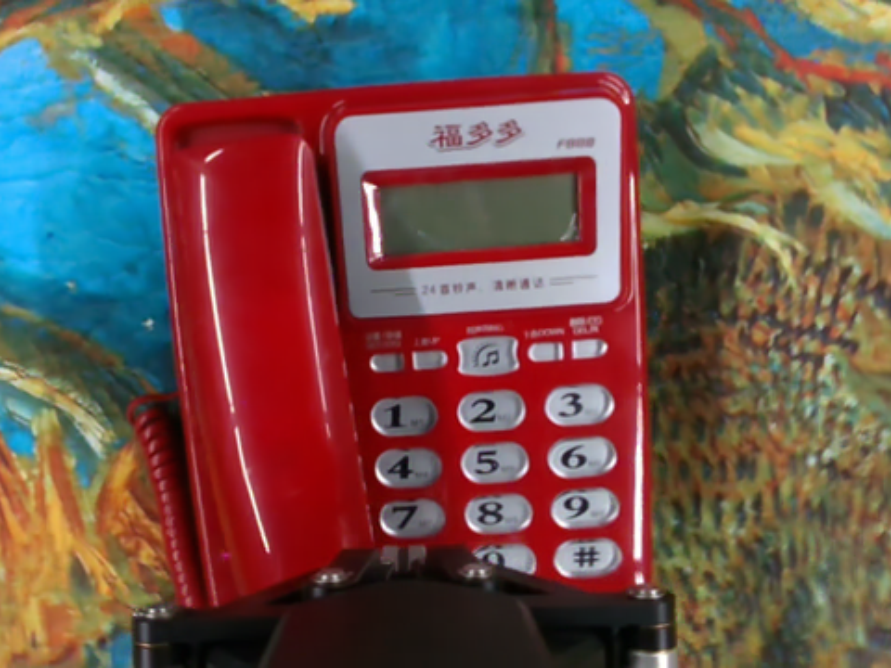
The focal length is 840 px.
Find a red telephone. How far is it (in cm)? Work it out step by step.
Location: (400, 219)
Endpoints: (175, 347), (642, 331)
Size in the image = sqrt((642 - 175)^2 + (347 - 331)^2) = 467 px
Actual size ≈ 15.8 cm
Distance = focal length * actual size / size in the image = 840 * 15.8 / 467 = 28.4 cm
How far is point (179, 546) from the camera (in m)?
0.321
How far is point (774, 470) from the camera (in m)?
0.323
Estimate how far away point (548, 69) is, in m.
0.335
